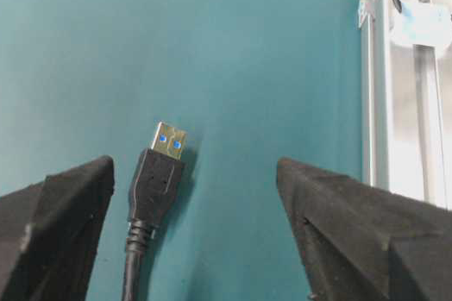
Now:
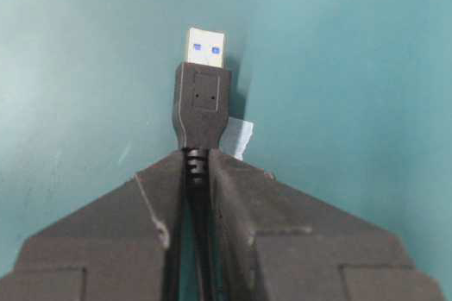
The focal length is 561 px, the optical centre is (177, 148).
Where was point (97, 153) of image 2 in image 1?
hidden
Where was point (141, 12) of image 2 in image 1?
[82, 139]
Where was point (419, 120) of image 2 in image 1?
hidden
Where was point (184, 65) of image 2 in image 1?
moved
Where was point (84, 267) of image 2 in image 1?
on the gripper
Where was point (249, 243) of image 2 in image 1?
on the gripper
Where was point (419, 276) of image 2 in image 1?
on the gripper
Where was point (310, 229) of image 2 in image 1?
on the gripper
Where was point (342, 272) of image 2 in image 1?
on the gripper
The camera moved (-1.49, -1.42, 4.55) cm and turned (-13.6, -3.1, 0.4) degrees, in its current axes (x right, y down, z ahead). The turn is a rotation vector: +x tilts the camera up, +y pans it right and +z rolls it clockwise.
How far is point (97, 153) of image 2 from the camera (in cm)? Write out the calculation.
In image 1: hidden, so can't triangulate
Estimated depth ≈ 16.4 cm
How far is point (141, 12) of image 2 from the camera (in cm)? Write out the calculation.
In image 1: (82, 139)
Lens distortion: small
Without the rotation = (82, 139) rotated by (13.6, 3.1, -0.4) degrees = (110, 4)
Parallax in x = 110 - 141 = -31 px
Pixels from centre = 110 - 177 = -67 px
Depth = (focal length × move right - pixels from centre × move ahead) / parallax = (561 × (-1.49) - (-67) × 4.55) / (-31) = (-835.89 - (-304.85)) / (-31) = -531.04 / (-31) = 17.1 cm
